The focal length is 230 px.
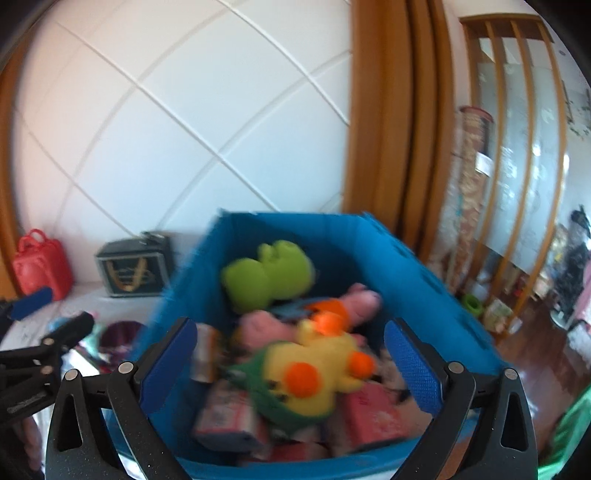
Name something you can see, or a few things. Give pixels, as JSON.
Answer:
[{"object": "slatted wooden screen", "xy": [517, 155]}]

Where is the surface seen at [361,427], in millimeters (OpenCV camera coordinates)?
(94, 234, 227)

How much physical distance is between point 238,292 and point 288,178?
47.9cm

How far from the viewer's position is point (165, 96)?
1.736 feet

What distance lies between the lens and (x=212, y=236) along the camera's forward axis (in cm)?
44.3

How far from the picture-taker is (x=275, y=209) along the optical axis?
82.1 cm

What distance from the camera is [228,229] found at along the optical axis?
567mm

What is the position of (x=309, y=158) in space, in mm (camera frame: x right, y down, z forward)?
(66, -335, 767)

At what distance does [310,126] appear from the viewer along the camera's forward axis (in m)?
0.712

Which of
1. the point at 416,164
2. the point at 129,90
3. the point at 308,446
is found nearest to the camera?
the point at 308,446

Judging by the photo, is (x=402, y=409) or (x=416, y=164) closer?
(x=402, y=409)

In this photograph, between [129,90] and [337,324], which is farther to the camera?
[129,90]

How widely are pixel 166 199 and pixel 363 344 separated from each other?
739mm

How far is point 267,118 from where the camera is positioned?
664mm

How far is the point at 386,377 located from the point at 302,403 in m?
0.193

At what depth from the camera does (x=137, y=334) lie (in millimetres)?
452

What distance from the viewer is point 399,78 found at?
54.7 centimetres

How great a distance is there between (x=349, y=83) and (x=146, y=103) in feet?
2.366
